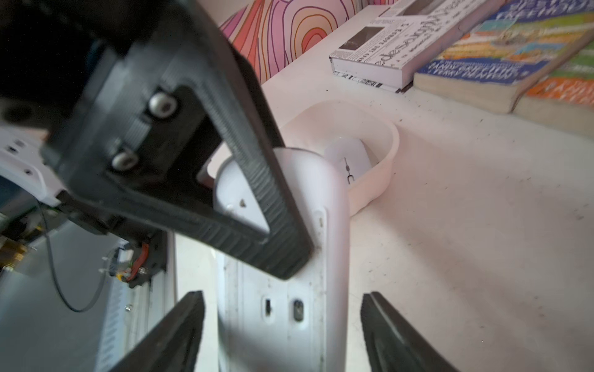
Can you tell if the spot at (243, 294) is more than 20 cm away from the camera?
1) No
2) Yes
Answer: 1
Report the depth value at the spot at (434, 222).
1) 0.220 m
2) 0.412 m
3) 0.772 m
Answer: 1
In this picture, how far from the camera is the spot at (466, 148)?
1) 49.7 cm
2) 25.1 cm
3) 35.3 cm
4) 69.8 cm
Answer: 2
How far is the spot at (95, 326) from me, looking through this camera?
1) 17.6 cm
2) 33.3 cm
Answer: 2
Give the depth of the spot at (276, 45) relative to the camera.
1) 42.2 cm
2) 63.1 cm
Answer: 2
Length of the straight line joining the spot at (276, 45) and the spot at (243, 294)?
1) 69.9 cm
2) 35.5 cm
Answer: 1
